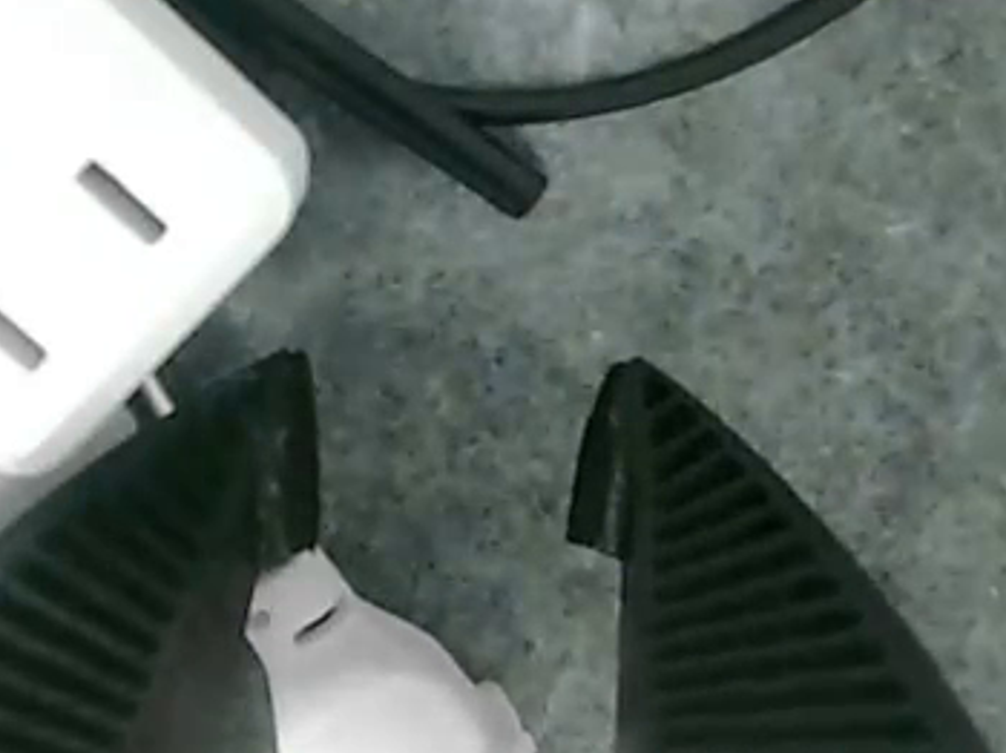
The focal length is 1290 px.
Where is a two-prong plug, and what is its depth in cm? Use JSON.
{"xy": [372, 737], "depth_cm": 11.8}
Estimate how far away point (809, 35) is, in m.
0.13
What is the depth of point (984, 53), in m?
0.14
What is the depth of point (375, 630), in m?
0.12
